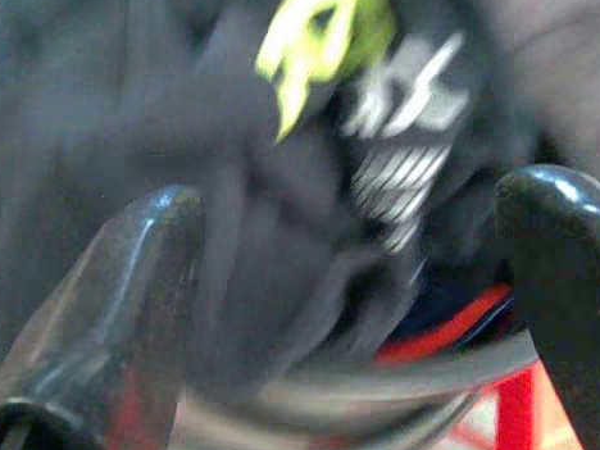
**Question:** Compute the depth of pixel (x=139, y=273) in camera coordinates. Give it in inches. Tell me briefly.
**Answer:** Seen from the camera, pixel (x=139, y=273) lies at a depth of 2.5 in.

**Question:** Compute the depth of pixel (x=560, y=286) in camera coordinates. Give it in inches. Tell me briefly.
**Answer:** Seen from the camera, pixel (x=560, y=286) lies at a depth of 3.2 in.

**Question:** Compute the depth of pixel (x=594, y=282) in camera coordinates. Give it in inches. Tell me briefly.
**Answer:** Seen from the camera, pixel (x=594, y=282) lies at a depth of 2.9 in.

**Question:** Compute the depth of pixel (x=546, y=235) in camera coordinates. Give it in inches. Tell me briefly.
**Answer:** Seen from the camera, pixel (x=546, y=235) lies at a depth of 3.3 in.

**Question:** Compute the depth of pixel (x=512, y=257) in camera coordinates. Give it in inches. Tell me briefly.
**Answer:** Seen from the camera, pixel (x=512, y=257) lies at a depth of 3.6 in.

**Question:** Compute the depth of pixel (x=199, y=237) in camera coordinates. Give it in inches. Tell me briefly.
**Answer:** Seen from the camera, pixel (x=199, y=237) lies at a depth of 3.5 in.

